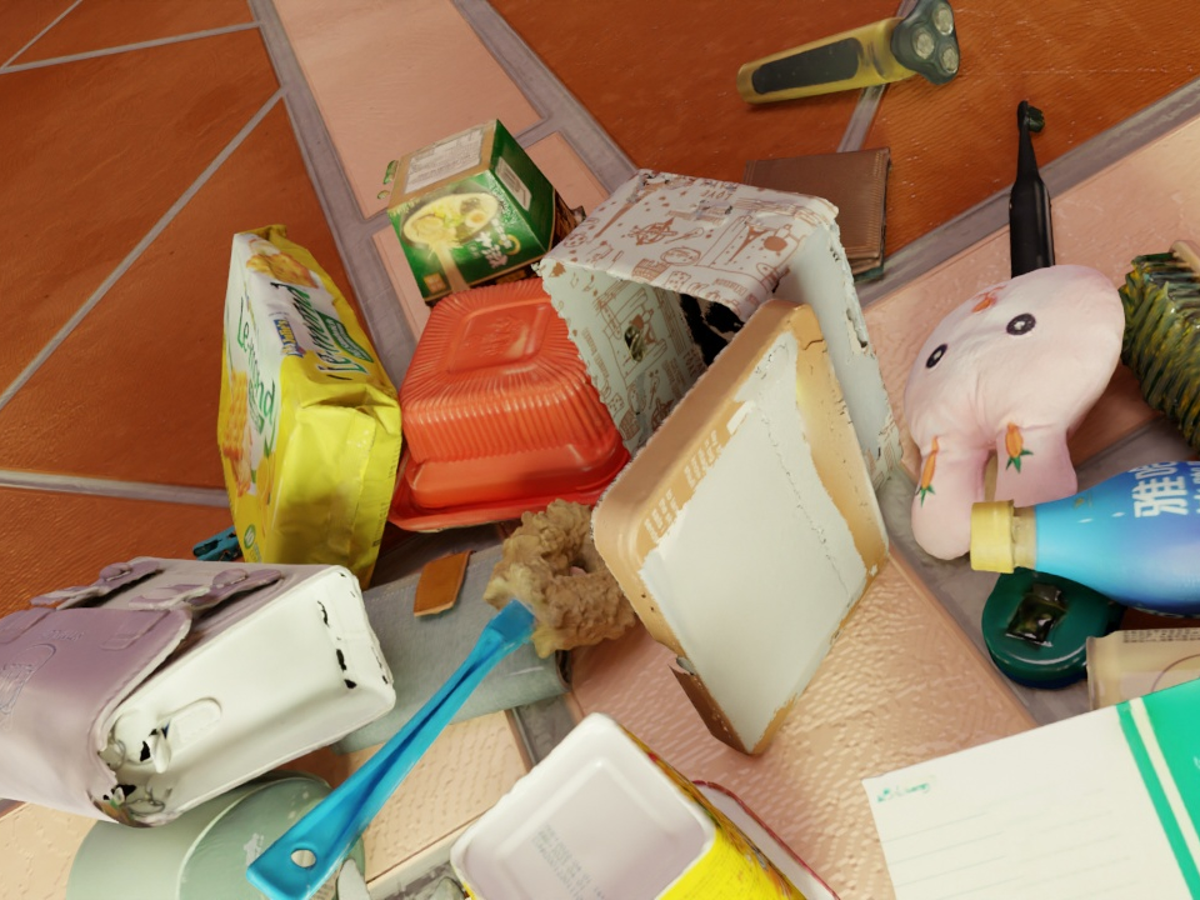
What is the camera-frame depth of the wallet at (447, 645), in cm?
61.3
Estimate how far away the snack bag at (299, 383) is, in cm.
70.4
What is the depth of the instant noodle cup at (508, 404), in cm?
70.1
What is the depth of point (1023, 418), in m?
0.538
